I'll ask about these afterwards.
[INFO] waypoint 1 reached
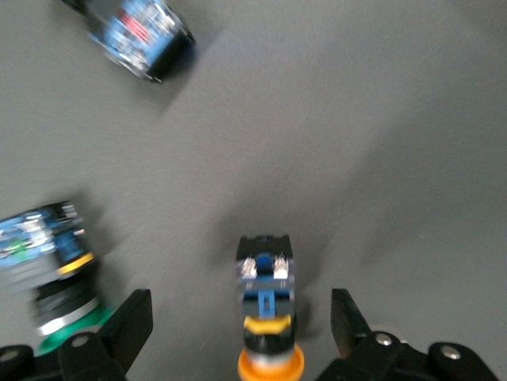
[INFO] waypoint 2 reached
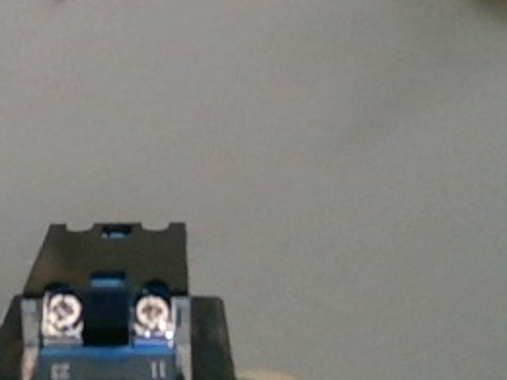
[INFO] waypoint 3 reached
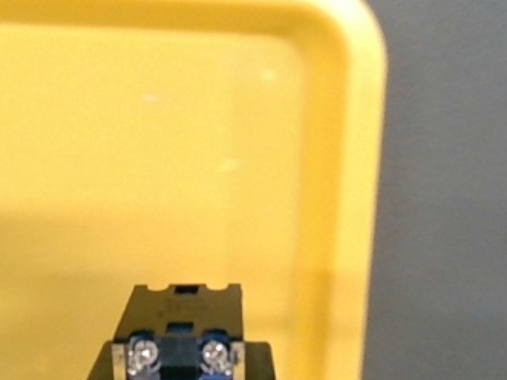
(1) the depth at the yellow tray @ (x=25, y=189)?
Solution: 23.9 cm.
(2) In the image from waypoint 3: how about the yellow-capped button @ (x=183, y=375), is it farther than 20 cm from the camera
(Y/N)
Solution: N.
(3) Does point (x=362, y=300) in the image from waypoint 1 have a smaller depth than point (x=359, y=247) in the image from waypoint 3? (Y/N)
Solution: Y.
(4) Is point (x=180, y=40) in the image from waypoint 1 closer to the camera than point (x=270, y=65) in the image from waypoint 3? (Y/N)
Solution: Y.
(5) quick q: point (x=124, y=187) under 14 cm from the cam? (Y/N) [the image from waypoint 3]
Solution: N.
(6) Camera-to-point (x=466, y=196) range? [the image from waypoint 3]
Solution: 27.5 cm.
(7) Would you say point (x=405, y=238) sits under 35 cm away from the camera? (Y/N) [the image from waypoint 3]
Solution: Y.
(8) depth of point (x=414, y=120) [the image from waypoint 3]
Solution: 26.4 cm.
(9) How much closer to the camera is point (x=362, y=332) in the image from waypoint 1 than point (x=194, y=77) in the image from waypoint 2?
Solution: 29.2 cm.
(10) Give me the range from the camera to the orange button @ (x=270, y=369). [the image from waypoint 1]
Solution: 15.7 cm.
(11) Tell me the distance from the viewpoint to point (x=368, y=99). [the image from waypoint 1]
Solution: 17.1 cm.
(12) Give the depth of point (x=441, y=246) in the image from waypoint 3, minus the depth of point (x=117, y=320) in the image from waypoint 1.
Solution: 15.7 cm.
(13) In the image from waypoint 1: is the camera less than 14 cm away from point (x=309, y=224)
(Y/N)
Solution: N.
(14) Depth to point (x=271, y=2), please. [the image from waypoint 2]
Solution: 39.9 cm.
